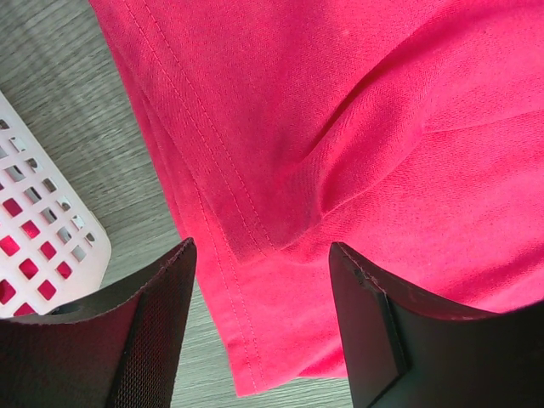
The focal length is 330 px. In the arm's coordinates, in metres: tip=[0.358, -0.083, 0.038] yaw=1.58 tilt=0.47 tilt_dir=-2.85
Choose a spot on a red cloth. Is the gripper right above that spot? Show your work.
Red cloth: at (375, 127)
Where the gripper would land: (267, 238)
Error right in the image ≈ 0.041 m
Error up in the image ≈ 0.054 m
Image right, in the arm's axes = (cos(yaw), sin(yaw)) = (cos(1.58), sin(1.58)) = (-0.009, 1.000)
Image up, in the arm's axes = (-sin(yaw), cos(yaw)) = (-1.000, -0.009)
Move = error right * image right + error up * image up = 0.041 * (-0.009, 1.000) + 0.054 * (-1.000, -0.009) = (-0.054, 0.041) m
New position = tip + move = (0.358, -0.083) + (-0.054, 0.041) = (0.304, -0.042) m
Distance to move = sqrt((-0.054)^2 + 0.041^2) = 0.068 m
Lined up (within 0.02 m)? 0.068 >= 0.02, so no
